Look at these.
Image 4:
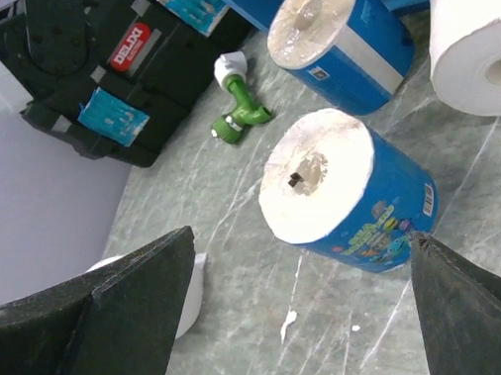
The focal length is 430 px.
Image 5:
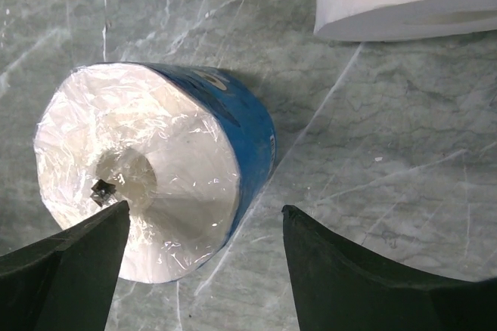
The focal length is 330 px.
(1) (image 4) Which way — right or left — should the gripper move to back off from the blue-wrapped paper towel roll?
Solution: Left
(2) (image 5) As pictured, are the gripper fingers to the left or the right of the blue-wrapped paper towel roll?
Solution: Right
